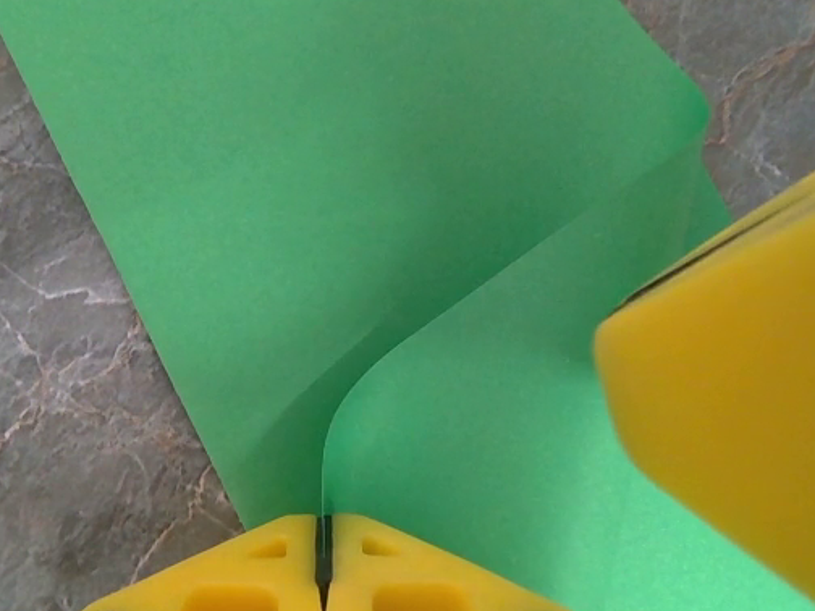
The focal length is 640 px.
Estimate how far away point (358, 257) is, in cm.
9.8
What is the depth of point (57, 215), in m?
0.10
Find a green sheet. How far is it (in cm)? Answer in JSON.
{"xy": [379, 159], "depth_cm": 10.0}
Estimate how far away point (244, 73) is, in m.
0.10
